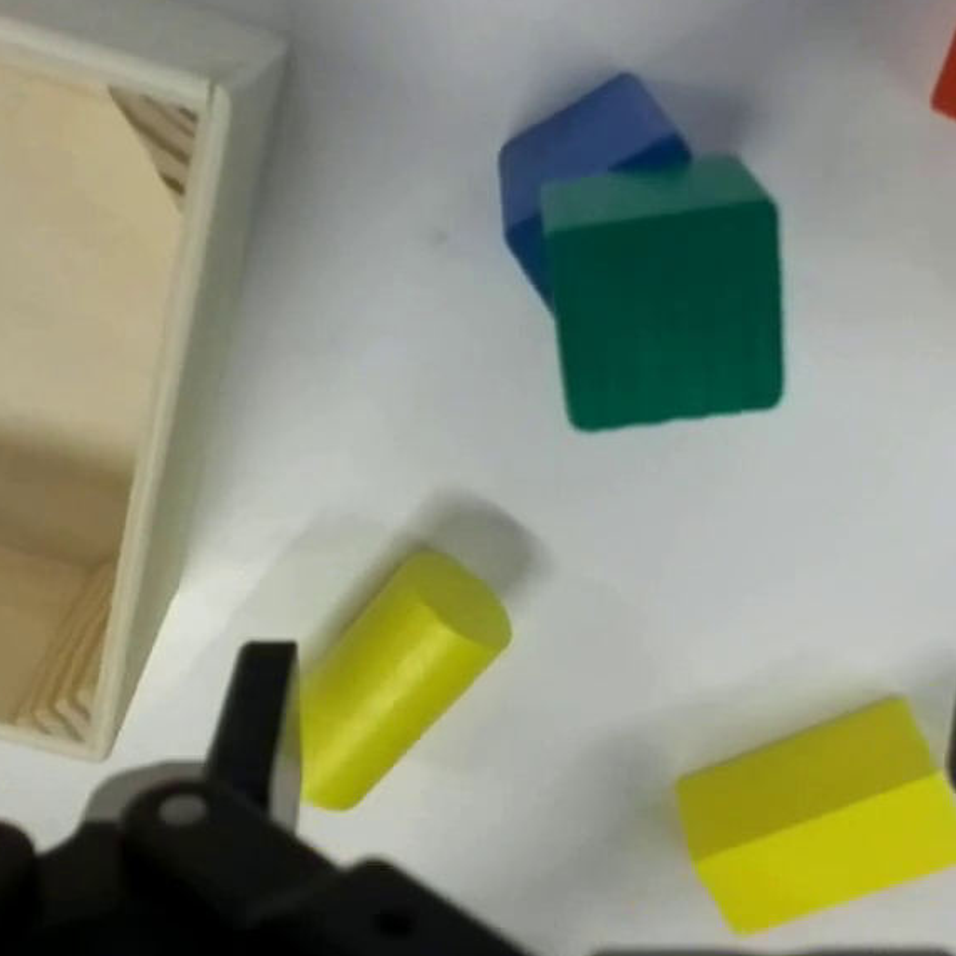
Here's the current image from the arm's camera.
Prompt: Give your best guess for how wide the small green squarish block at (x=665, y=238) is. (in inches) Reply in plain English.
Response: Close to 1.1 inches.

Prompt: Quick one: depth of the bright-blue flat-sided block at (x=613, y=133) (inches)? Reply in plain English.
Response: 7.7 inches, roughly.

